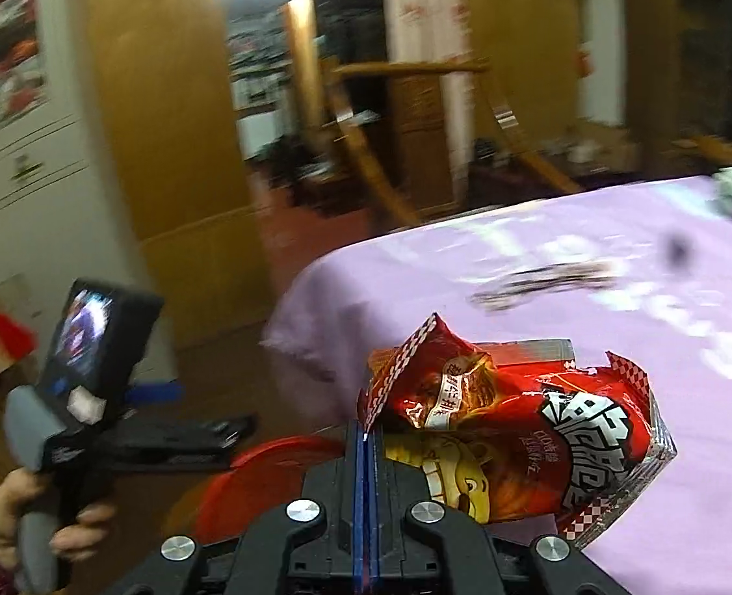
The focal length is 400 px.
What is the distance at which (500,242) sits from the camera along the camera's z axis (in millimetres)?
387

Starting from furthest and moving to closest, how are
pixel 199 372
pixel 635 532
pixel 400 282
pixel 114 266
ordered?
pixel 199 372
pixel 114 266
pixel 400 282
pixel 635 532

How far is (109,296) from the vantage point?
0.670 feet

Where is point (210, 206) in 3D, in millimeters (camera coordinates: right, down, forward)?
(-631, -381, 1529)

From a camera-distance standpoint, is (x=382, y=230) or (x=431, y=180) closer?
(x=382, y=230)

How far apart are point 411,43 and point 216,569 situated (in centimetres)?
193.4

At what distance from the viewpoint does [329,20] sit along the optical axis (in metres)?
3.240

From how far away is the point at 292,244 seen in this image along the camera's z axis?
2732mm

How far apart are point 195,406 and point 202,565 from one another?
4.574 feet

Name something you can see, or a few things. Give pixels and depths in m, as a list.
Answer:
- dark strip (552,279): 0.334 m
- red crisp bag (526,442): 0.109 m

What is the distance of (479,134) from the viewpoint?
197.8 cm

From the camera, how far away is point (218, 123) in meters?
1.401

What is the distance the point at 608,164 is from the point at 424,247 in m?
2.255

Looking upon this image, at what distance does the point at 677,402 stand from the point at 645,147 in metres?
2.454

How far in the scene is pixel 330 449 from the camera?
43.8 centimetres

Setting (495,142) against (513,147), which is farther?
(495,142)

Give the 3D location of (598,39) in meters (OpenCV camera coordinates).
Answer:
(1.491, -1.716, 1.880)

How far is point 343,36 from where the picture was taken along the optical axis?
3362 mm
